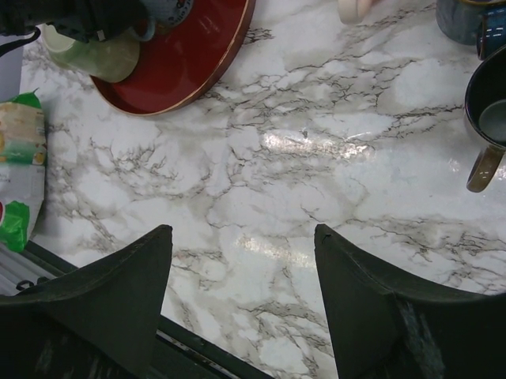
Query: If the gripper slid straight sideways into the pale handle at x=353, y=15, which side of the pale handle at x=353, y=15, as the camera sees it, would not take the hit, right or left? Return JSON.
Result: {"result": "right"}
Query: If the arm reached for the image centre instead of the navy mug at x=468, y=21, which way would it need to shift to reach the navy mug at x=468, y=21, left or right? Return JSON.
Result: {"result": "right"}
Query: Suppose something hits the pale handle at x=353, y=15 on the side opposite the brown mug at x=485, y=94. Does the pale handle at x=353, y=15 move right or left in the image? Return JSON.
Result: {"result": "right"}
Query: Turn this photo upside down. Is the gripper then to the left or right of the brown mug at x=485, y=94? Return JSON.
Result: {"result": "right"}
